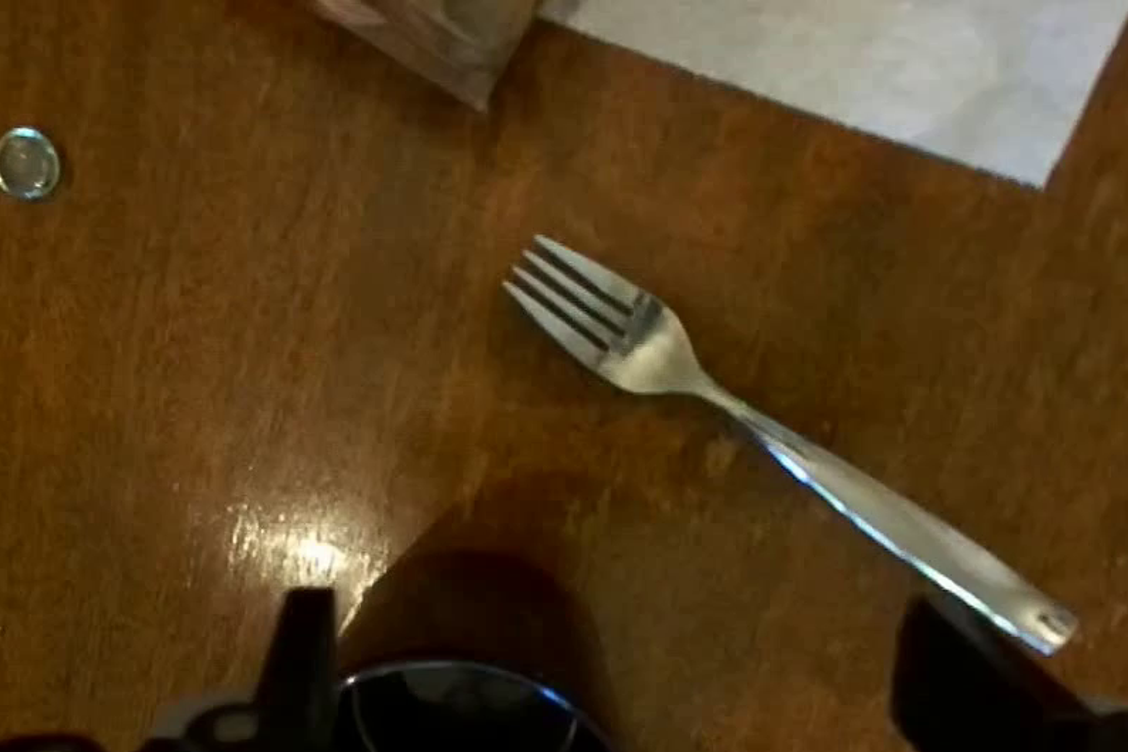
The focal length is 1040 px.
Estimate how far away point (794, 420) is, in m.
0.283
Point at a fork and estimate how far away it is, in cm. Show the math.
Location: (861, 499)
Opposite edges: (516, 266), (1076, 622)
Apparent span = √((1076 - 516)² + (622 - 266)²) = 664 px
Real span ≈ 17.8 cm
Depth = focal length · real span / apparent span = 1040 · 17.8 / 664 = 27.9 cm
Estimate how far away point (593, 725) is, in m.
0.204
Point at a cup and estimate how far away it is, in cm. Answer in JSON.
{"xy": [478, 718], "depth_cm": 28.8}
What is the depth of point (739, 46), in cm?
26.7
